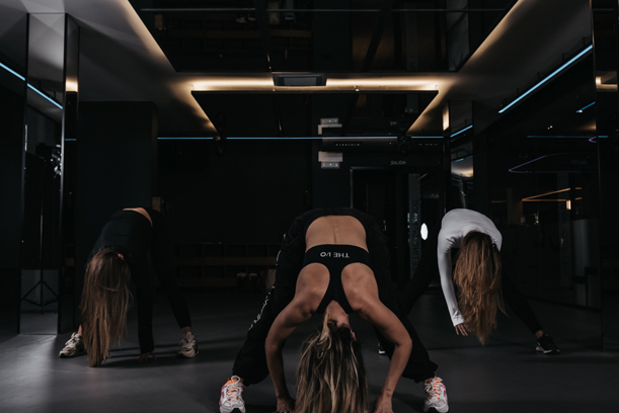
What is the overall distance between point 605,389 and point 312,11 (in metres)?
4.23

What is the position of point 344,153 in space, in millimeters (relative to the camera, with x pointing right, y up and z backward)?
(723, 1083, -10079)

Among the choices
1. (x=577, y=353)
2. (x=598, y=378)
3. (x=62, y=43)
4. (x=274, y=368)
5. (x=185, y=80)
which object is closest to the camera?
(x=274, y=368)

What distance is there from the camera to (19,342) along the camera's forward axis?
168 inches

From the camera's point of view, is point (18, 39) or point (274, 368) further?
point (18, 39)

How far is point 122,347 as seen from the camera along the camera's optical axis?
4.02 m

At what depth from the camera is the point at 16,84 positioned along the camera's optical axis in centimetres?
688

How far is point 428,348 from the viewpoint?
3973 millimetres

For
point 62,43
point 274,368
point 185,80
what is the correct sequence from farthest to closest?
point 185,80
point 62,43
point 274,368

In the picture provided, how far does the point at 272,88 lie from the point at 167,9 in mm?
2238

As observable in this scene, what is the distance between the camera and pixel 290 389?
2764 millimetres

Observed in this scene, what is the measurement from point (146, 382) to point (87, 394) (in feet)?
1.15

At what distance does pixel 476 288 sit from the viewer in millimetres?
3384

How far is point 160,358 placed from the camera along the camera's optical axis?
3581mm

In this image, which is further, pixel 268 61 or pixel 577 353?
pixel 268 61

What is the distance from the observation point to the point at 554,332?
4.76 meters

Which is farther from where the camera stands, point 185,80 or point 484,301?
point 185,80

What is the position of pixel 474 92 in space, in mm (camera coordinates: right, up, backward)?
(2452, 1692, -7352)

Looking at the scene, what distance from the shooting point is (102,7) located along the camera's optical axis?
15.6ft

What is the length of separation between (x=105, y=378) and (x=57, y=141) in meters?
2.93

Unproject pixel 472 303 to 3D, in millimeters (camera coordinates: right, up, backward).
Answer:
(1133, -671, -3437)

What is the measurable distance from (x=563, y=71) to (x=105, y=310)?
634cm

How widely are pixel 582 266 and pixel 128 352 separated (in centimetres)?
587
